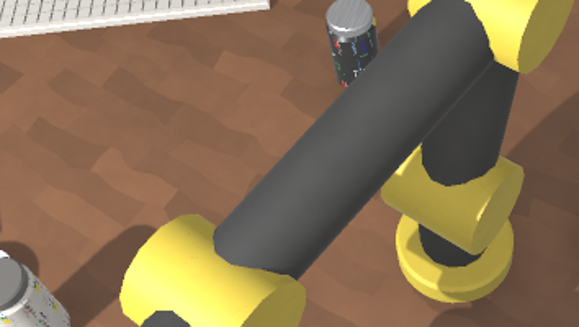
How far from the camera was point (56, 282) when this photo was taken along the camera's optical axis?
1.067 meters

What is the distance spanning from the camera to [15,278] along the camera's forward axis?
92.8cm

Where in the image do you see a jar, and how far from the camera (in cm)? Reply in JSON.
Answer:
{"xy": [352, 36], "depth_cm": 105.1}

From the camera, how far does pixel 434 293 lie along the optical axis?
3.133ft

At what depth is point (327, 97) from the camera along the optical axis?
114.7 centimetres

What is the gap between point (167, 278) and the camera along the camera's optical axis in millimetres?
681

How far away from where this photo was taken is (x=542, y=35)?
71.0 centimetres

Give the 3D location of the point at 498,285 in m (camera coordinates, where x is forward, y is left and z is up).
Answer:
(0.960, -0.227, -0.132)

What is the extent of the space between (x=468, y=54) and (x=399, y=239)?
0.332 meters

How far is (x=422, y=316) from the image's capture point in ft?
3.161

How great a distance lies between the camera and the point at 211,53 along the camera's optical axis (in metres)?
1.222

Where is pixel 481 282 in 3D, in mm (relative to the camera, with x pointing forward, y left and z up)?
(936, -204, -125)
